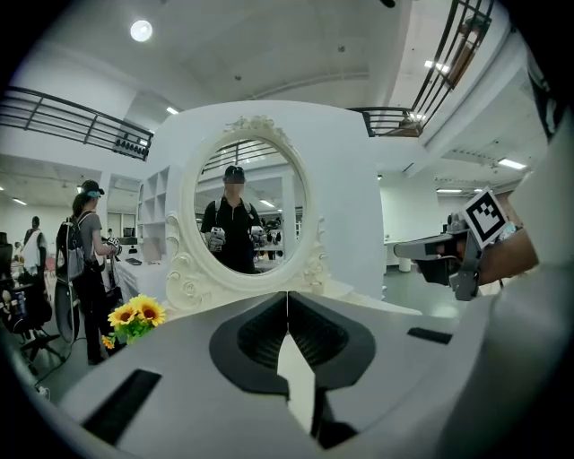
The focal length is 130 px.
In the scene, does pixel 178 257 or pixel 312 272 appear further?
pixel 312 272

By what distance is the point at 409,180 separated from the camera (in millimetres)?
2941

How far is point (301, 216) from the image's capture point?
2.028 ft

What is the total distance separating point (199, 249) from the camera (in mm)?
370

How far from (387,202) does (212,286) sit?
4.142m

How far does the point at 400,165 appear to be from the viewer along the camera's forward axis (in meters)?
2.590

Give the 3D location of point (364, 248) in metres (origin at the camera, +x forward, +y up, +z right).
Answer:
(0.820, -0.139, 0.516)

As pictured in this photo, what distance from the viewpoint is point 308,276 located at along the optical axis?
57.5cm

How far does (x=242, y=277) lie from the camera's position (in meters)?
0.438

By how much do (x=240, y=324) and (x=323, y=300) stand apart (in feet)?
0.186

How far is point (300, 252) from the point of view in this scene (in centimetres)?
56.4

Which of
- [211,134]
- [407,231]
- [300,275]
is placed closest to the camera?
[211,134]

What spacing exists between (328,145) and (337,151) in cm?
8.3

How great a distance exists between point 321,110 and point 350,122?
0.263 metres

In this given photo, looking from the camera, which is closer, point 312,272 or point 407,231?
point 312,272

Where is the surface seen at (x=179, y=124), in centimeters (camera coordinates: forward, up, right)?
(106.8, 117.9, -120.9)

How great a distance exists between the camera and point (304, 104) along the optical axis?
94.8 cm

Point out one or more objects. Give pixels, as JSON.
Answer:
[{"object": "mirror", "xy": [252, 215]}]
